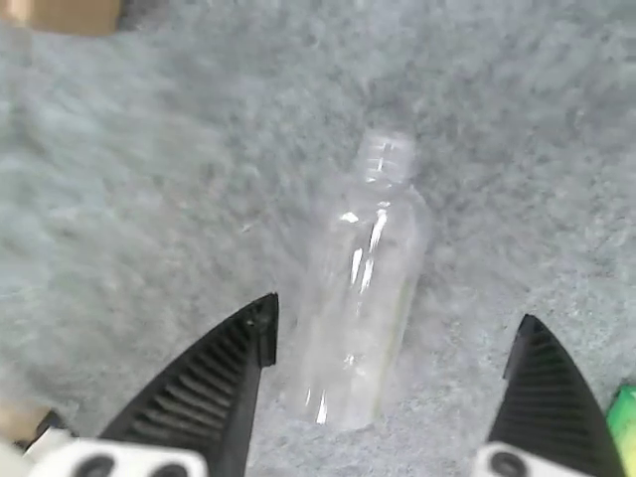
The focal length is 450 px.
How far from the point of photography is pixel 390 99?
16.9cm

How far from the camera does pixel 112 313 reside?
0.198 metres

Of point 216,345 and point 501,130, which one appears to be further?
point 501,130

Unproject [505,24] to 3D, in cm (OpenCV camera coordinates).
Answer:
(6.4, -7.7, 16.1)

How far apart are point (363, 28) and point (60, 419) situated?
0.221 m

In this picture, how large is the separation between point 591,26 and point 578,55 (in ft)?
0.034

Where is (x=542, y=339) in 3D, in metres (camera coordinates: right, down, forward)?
(0.053, 0.024, 0.110)

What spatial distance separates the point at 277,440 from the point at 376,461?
0.053 m

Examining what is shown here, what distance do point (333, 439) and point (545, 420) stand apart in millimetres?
164

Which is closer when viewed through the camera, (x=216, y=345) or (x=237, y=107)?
(x=216, y=345)

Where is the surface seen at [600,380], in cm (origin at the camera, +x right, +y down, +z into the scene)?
(13.5, 6.9, 22.2)

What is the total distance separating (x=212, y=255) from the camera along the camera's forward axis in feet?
0.622

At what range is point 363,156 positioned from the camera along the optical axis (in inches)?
6.94

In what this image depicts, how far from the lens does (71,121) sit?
0.168 meters

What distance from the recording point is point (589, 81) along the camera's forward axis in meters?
0.170

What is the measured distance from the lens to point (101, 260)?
18.9cm

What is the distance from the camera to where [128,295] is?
195 mm

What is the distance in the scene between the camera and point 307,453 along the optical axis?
0.233 meters

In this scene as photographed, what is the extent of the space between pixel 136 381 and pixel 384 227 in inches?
5.36

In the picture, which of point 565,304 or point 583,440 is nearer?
point 583,440

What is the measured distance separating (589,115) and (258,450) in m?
0.215
